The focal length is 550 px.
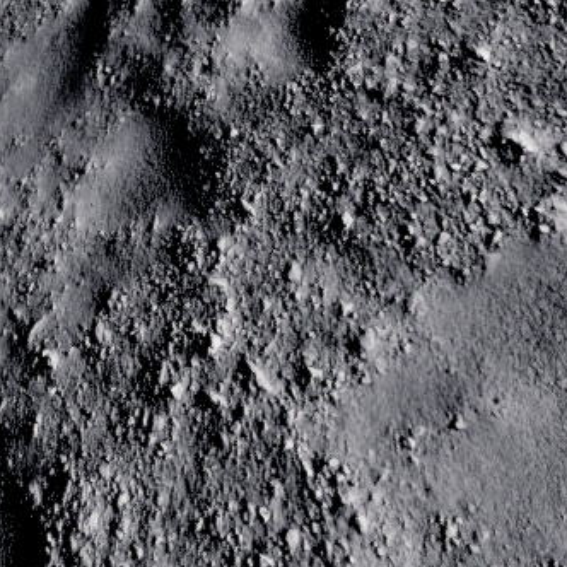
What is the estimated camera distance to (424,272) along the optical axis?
2.52 metres

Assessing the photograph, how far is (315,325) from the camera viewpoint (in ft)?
8.53

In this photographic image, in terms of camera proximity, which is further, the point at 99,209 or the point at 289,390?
the point at 99,209

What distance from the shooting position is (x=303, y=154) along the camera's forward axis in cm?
298

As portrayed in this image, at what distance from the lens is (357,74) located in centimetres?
305

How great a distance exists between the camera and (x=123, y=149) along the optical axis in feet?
11.4

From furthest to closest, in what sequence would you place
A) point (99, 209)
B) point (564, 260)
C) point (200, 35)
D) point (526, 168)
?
point (200, 35), point (99, 209), point (526, 168), point (564, 260)

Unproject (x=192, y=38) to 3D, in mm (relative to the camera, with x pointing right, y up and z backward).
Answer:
(-638, 1694, -3640)

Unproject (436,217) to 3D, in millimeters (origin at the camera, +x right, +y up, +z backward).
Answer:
(690, 310, -2589)

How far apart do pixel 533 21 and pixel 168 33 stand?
2.32 m

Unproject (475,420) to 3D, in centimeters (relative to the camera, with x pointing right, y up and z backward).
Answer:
(73, -53, -224)

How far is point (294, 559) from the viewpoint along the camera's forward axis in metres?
2.27

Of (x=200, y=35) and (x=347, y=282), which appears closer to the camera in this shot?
(x=347, y=282)

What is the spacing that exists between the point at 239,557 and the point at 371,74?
2485mm

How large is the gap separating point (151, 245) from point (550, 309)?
2025 millimetres

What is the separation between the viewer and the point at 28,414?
2.98 metres

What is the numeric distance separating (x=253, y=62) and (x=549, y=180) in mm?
1849

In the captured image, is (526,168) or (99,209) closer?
(526,168)

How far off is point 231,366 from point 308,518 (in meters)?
0.75

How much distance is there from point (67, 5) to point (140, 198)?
91.8 inches

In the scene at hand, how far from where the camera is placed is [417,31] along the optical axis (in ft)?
9.88

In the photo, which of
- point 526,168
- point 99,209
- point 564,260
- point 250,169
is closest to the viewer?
point 564,260

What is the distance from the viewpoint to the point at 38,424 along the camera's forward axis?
2.93m
